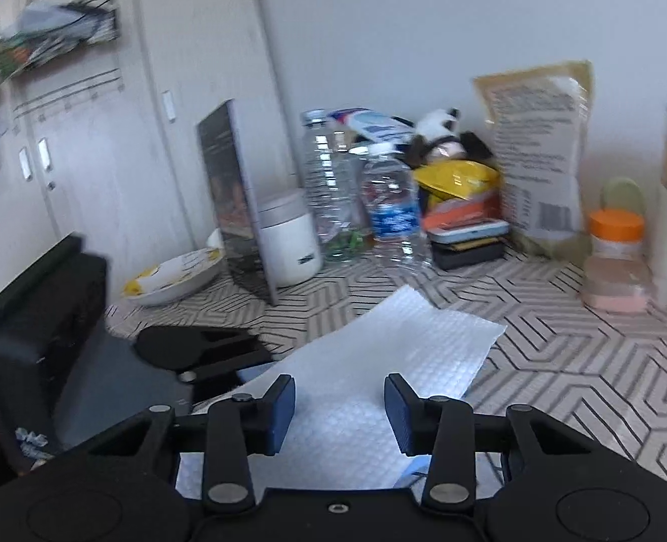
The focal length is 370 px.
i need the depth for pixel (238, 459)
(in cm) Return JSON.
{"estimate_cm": 6.5}

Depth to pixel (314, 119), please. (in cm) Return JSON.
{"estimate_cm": 42.2}

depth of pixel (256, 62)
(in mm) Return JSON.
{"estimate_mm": 870}

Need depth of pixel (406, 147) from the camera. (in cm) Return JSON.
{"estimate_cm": 53.3}

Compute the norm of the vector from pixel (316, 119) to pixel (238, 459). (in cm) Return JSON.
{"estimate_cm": 41.8}

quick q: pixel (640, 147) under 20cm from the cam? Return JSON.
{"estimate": false}

